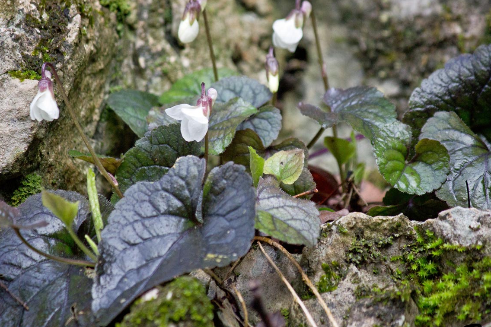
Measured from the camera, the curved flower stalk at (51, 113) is 15.4 centimeters away.
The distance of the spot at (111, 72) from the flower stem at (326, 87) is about 8.8 centimeters.
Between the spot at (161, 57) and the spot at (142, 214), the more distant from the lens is the spot at (161, 57).
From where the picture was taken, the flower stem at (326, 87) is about 22.2 centimeters away.
